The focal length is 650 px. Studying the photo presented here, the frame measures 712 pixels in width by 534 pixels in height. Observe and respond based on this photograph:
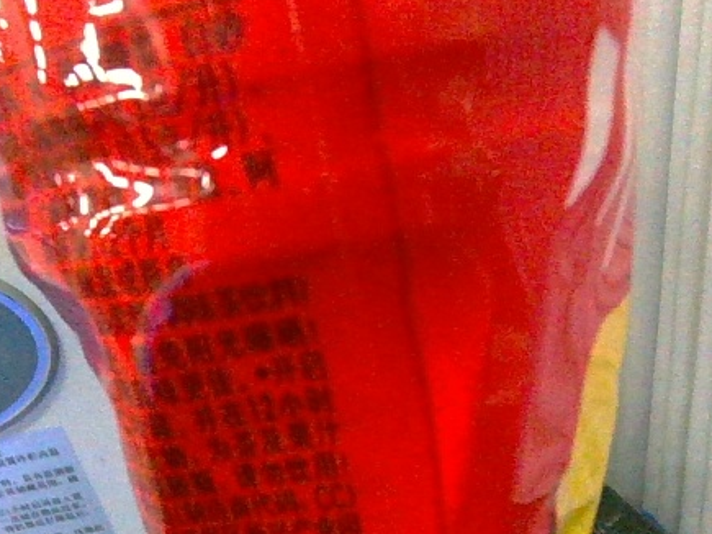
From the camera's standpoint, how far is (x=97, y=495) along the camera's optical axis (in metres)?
0.258

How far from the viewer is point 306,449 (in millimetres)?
59

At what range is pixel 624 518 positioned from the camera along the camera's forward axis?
7.9cm

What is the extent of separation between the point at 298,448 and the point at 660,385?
0.607 metres

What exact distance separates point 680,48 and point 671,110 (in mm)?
46

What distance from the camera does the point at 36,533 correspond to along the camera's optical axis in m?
0.264

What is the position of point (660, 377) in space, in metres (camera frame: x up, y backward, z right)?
(-0.100, -0.586, 0.275)

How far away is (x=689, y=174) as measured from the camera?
0.491 metres

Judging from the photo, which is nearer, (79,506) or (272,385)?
(272,385)

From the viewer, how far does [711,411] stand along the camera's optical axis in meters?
0.516

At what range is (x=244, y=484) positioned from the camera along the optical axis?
60 millimetres

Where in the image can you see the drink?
(362, 236)

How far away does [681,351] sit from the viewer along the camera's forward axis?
0.545 meters

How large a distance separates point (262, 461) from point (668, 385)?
1.959 ft

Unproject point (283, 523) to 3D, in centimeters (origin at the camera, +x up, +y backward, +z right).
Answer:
(-2.4, -6.0, -0.7)

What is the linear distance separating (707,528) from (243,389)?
0.612 metres
